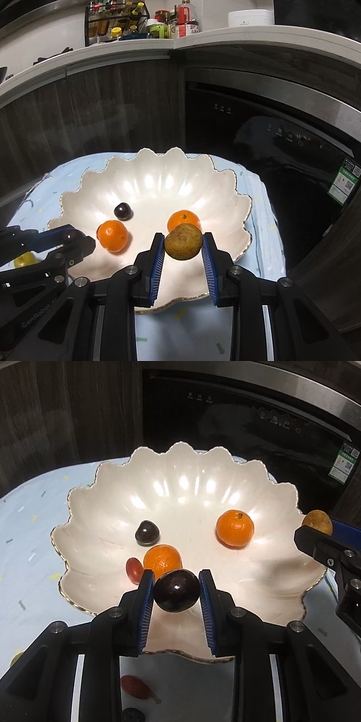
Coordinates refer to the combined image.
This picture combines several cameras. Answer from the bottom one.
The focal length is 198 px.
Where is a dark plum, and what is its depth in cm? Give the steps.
Position in the image: (147, 533)
Opposite edges: (142, 545), (153, 523)
Apparent size = √((153 - 142)² + (545 - 523)²) = 25 px
Actual size ≈ 2.9 cm
Depth = focal length · actual size / apparent size = 198 · 2.9 / 25 = 23.0 cm
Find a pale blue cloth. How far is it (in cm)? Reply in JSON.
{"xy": [17, 551], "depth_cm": 21.6}
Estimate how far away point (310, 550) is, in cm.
11.0
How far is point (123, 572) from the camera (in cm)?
20.5
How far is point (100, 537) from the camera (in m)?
0.222
